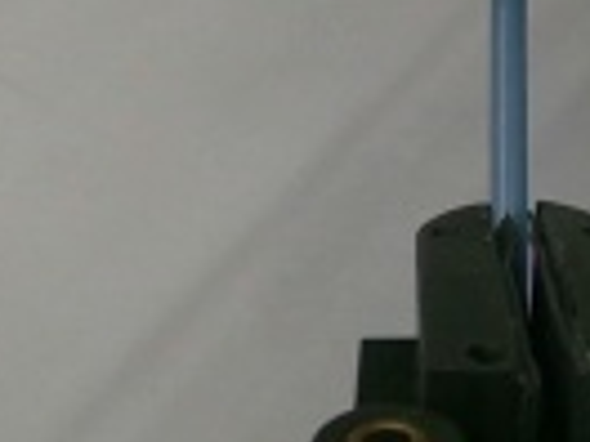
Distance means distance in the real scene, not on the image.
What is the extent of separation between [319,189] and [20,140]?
0.249 ft

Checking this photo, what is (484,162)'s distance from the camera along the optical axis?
184mm

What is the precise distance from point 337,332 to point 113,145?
0.071 metres

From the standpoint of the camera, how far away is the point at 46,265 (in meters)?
0.211

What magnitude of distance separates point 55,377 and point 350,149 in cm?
7.4

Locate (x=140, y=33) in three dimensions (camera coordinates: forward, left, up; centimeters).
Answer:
(23.0, 3.5, 4.3)

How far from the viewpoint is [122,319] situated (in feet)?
0.652

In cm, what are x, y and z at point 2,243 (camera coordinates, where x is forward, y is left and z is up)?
(21.8, 6.2, -0.5)

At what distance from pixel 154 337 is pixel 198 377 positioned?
1.4cm

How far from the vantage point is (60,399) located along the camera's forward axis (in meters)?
0.196

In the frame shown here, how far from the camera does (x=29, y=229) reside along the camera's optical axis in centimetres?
21.7

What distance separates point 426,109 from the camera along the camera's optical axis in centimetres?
19.4

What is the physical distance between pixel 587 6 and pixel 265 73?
69mm

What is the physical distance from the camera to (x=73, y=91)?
0.230 meters

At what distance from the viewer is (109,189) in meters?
0.214

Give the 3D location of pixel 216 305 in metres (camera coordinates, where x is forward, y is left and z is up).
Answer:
(0.192, 0.015, -0.017)

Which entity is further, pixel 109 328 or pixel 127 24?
pixel 127 24

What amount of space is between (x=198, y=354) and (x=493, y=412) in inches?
4.87

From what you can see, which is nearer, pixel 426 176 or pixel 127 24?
pixel 426 176

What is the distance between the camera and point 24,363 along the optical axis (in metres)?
0.203
